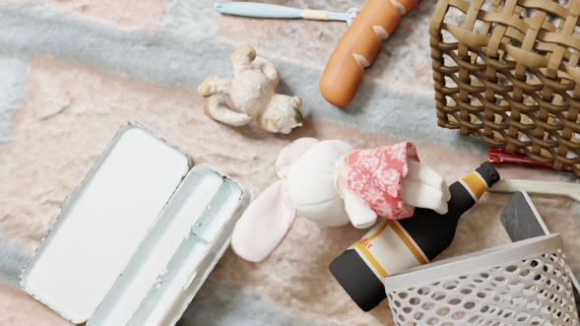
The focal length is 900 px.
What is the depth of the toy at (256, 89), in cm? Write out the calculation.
Endpoints: (231, 53), (301, 126)
Actual span: about 10.0 cm
Span in the image = sqrt((301 - 231)^2 + (126 - 53)^2) = 101 px
Depth = focal length * actual span / span in the image = 900 * 10.0 / 101 = 89.1 cm
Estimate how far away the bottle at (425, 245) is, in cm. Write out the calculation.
Endpoints: (345, 291), (495, 168)
Actual span: about 18.5 cm
Span in the image = sqrt((495 - 345)^2 + (291 - 168)^2) = 194 px
Depth = focal length * actual span / span in the image = 900 * 18.5 / 194 = 85.8 cm
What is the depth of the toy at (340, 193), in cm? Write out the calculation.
Endpoints: (230, 242), (446, 183)
Actual span: about 20.5 cm
Span in the image = sqrt((446 - 230)^2 + (242 - 183)^2) = 224 px
Depth = focal length * actual span / span in the image = 900 * 20.5 / 224 = 82.4 cm
